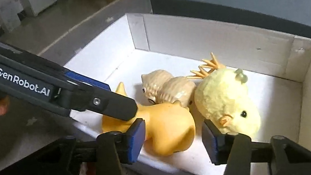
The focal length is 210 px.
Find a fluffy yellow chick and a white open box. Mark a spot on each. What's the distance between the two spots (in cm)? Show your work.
Fluffy yellow chick: at (226, 103), depth ≈ 16.9 cm
White open box: at (229, 38), depth ≈ 24.6 cm
Gap across the image ≈ 7.1 cm
Depth gap = 24.6 - 16.9 = 7.7 cm
Straight-line distance = sqrt(gap across the image^2 + depth gap^2) = sqrt(7.1^2 + 7.7^2) = 10.5 cm
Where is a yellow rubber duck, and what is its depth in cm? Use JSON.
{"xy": [169, 126], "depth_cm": 16.2}
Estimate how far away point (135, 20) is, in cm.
29.6
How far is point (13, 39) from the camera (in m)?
2.318
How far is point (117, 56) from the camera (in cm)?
30.6
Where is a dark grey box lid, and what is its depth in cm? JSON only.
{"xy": [237, 2], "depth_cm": 27.1}
